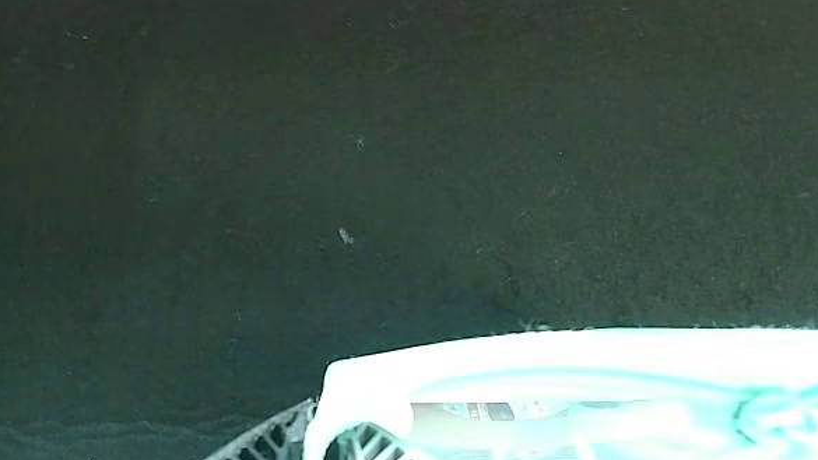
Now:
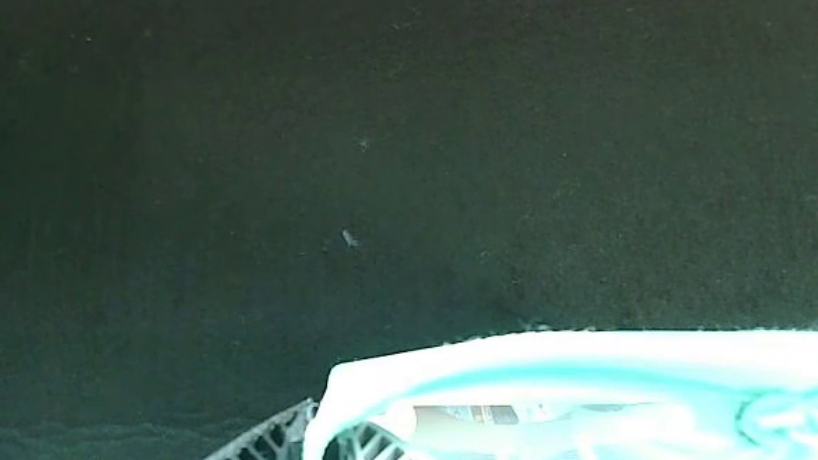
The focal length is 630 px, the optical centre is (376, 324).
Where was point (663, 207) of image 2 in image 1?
[657, 203]
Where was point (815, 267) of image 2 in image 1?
[810, 263]
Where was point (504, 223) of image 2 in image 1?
[499, 218]
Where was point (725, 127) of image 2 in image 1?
[718, 125]
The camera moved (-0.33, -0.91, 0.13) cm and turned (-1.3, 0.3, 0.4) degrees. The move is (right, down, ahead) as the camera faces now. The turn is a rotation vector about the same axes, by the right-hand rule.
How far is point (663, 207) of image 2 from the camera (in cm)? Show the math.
In image 1: (657, 203)
Lens distortion: small
With the camera's turn undone = (657, 203) rotated by (1.3, -0.3, -0.4) degrees = (653, 186)
Shift in y = 186 - 207 = -21 px
Pixels from centre = 186 - 324 = -138 px
Depth = (focal length * move down - pixels from centre * move ahead) / shift = (630 * (-0.91) - (-138) * 0.13) / (-21) = (-573.3 - (-17.94)) / (-21) = -555.36 / (-21) = 26.4 cm
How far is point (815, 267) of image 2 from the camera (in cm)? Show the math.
In image 1: (810, 263)
Lens distortion: small
With the camera's turn undone = (810, 263) rotated by (1.3, -0.3, -0.4) degrees = (806, 246)
Shift in y = 246 - 267 = -21 px
Pixels from centre = 246 - 324 = -78 px
Depth = (focal length * move down - pixels from centre * move ahead) / shift = (630 * (-0.91) - (-78) * 0.13) / (-21) = (-573.3 - (-10.14)) / (-21) = -563.16 / (-21) = 26.8 cm
